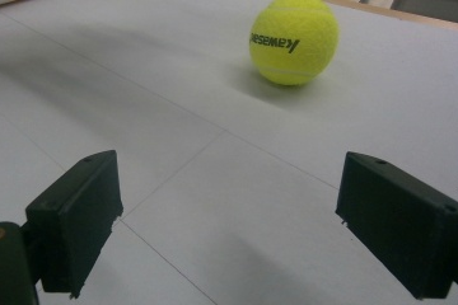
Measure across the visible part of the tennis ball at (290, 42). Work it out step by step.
Real span ~ 6.2 cm
Opposite edges: (249, 42), (337, 42)
Apparent span = 337 - 249 = 88 px
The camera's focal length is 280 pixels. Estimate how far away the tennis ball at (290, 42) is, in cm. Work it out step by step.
Depth = focal length * real span / apparent span = 280 * 6.2 / 88 = 19.7 cm
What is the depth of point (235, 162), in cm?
17.4
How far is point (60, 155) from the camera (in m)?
0.177
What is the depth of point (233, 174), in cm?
16.7
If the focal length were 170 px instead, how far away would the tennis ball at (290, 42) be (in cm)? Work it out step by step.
Depth = focal length * real span / apparent span = 170 * 6.2 / 88 = 12.0 cm
